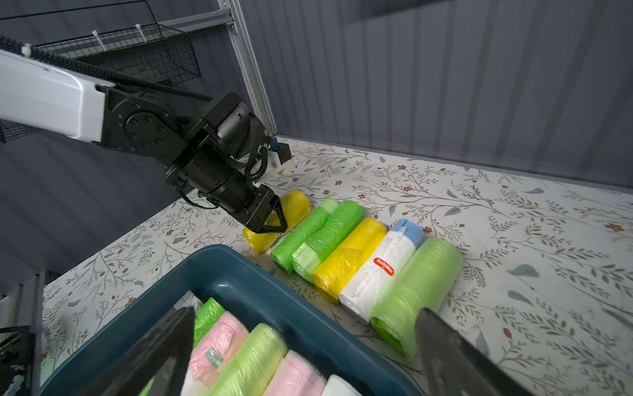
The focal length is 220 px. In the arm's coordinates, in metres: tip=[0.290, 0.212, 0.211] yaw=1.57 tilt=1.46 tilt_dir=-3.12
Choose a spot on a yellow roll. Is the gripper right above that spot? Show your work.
Yellow roll: at (297, 206)
Spot straight below the gripper: below the picture
Gap right in the picture ≈ -0.053 m
Gap up in the picture ≈ 0.292 m
Picture right, in the arm's axes = (cos(yaw), sin(yaw)) = (cos(1.57), sin(1.57)) = (0.001, 1.000)
Picture up, in the arm's axes = (-sin(yaw), cos(yaw)) = (-1.000, 0.001)
Move = gap right × picture right + gap up × picture up = -0.053 × (0.001, 1.000) + 0.292 × (-1.000, 0.001) = (-0.292, -0.053) m
Goal = tip + move = (0.290, 0.212) + (-0.292, -0.053) = (-0.002, 0.159) m
Distance to move = √((-0.292)² + (-0.053)²) = 0.297 m
Lined up (within 0.02 m)? 0.297 ≥ 0.02, so no
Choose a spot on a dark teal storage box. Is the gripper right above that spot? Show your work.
Dark teal storage box: at (240, 274)
Spot straight below the gripper: below the picture
Gap right in the picture ≈ -0.134 m
Gap up in the picture ≈ 0.161 m
Picture right, in the arm's axes = (cos(yaw), sin(yaw)) = (cos(1.57), sin(1.57)) = (0.001, 1.000)
Picture up, in the arm's axes = (-sin(yaw), cos(yaw)) = (-1.000, 0.001)
Move = gap right × picture right + gap up × picture up = -0.134 × (0.001, 1.000) + 0.161 × (-1.000, 0.001) = (-0.161, -0.134) m
Goal = tip + move = (0.290, 0.212) + (-0.161, -0.134) = (0.129, 0.078) m
Distance to move = √((-0.161)² + (-0.134)²) = 0.209 m
Lined up (within 0.02 m)? 0.209 ≥ 0.02, so no
